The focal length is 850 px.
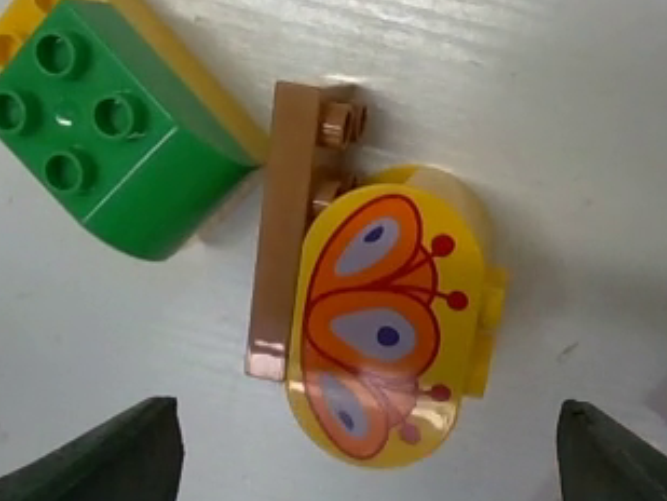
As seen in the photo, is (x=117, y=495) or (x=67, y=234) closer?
(x=117, y=495)

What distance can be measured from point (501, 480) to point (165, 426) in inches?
4.08

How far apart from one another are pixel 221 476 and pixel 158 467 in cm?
9.5

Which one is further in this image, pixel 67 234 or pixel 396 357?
pixel 67 234

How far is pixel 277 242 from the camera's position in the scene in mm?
179

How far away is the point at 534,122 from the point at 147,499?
0.382 ft

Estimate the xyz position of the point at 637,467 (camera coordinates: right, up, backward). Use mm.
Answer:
(39, -28, -104)

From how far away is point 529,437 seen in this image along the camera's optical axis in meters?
0.207

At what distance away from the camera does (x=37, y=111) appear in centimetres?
17.6

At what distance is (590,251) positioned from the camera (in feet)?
0.634

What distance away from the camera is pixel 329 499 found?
0.734 ft

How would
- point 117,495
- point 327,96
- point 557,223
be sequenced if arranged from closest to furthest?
point 117,495, point 327,96, point 557,223

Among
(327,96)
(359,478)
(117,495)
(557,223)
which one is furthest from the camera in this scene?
(359,478)

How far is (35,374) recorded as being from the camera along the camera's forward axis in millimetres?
236

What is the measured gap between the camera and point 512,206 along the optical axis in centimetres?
19.5

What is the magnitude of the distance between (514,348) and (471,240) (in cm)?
4.6

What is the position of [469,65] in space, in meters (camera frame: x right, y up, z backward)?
(0.031, 0.041, -0.191)

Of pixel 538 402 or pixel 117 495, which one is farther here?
pixel 538 402

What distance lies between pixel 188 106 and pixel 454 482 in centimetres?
11.3

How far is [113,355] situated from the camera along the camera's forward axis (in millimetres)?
229

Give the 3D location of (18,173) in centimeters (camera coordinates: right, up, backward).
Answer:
(-8.0, 1.9, -22.4)

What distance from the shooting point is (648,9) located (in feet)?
0.589
